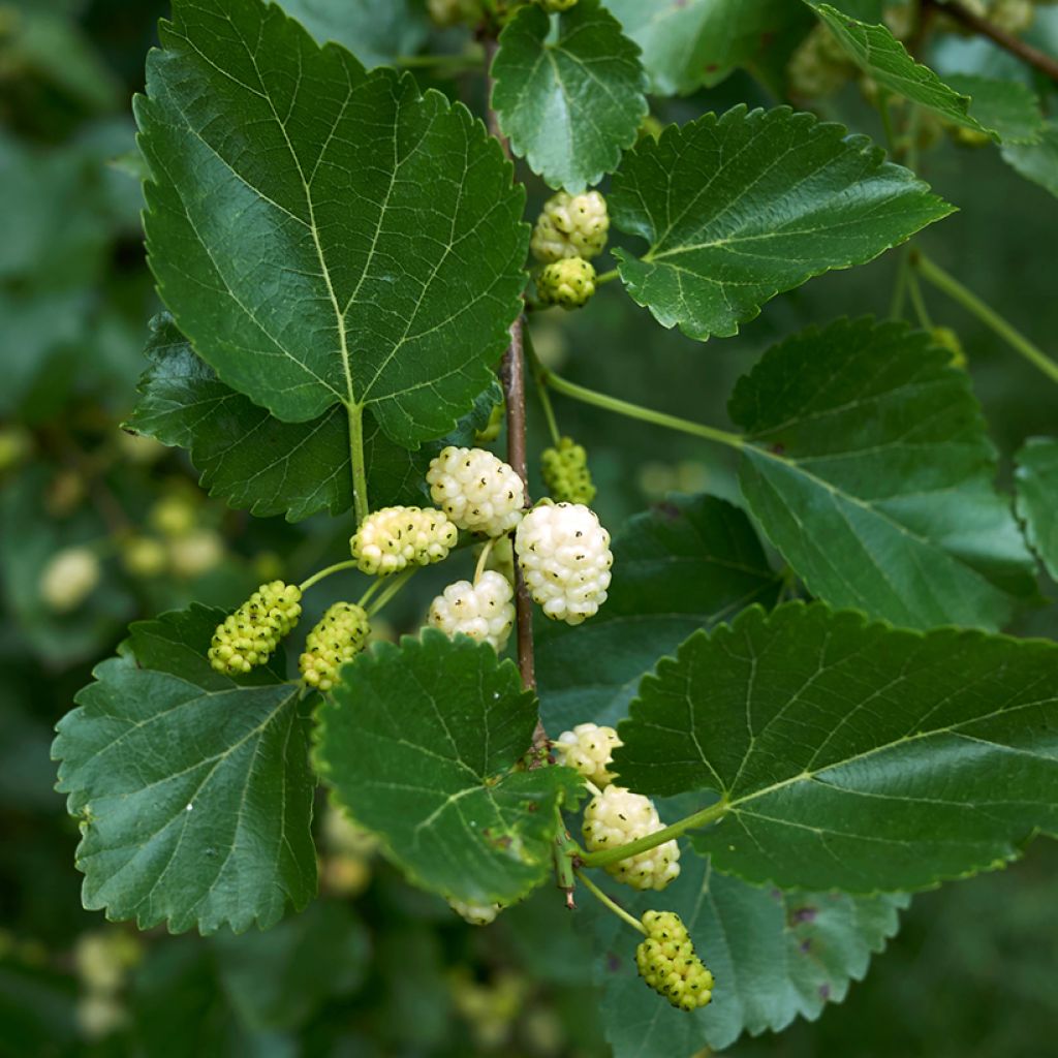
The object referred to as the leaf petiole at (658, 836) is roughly 2 cm long.
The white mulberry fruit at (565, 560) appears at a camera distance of 28 cm.
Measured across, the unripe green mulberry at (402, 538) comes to 1 cm.
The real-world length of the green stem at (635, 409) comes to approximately 4 cm.
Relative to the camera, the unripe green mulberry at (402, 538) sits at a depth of 28 cm.
